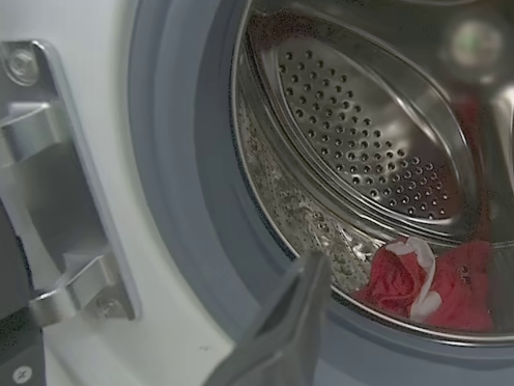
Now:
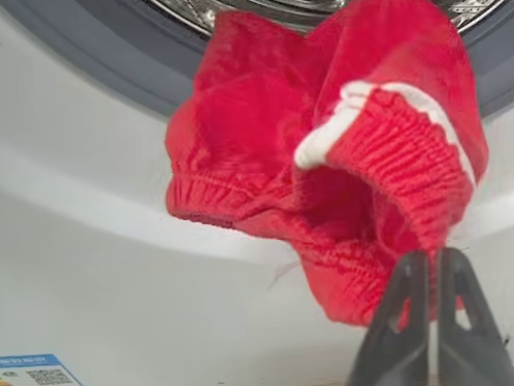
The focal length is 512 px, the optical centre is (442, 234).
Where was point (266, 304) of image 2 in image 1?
out of view
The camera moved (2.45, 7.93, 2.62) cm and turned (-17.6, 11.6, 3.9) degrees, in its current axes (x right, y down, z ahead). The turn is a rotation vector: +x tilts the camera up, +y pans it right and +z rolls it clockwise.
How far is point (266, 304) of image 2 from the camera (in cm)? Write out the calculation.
Same point in image 1: out of view, so can't triangulate
Depth by eye ≈ 38.2 cm
